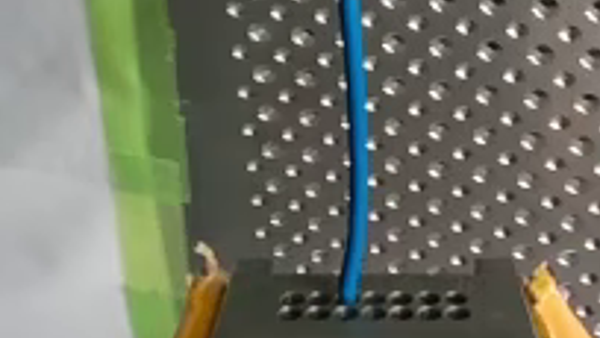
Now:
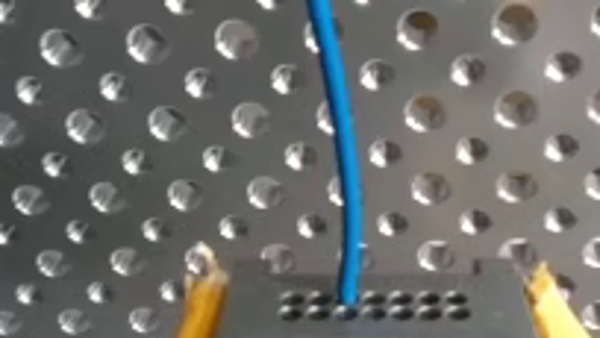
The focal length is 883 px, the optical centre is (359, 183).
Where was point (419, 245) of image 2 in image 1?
hidden
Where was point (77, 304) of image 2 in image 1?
hidden
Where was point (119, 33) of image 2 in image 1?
[427, 199]
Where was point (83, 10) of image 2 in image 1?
[412, 187]
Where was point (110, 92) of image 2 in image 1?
[414, 222]
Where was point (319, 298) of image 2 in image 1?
on the gripper
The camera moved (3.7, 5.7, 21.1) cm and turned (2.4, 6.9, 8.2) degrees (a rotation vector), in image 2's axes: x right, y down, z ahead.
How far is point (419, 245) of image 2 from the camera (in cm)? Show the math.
In image 1: hidden, so can't triangulate
Estimated depth ≈ 21.9 cm
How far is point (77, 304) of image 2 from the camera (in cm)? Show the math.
In image 1: hidden, so can't triangulate
Estimated depth ≈ 24.1 cm
